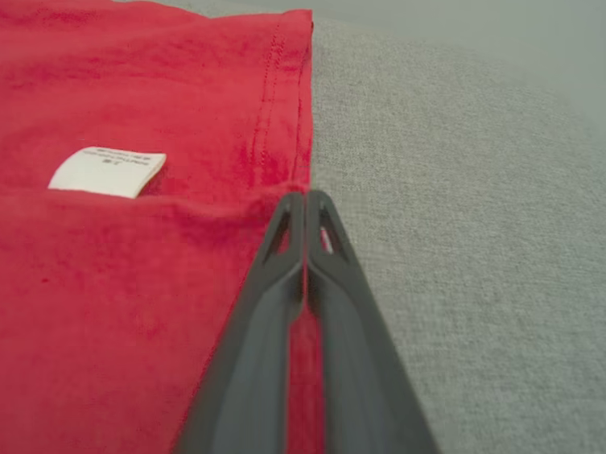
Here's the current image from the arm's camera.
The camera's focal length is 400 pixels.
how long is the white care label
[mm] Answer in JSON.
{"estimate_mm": 31}

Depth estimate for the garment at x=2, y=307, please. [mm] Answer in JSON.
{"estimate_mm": 103}

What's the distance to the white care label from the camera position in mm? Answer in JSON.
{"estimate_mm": 133}

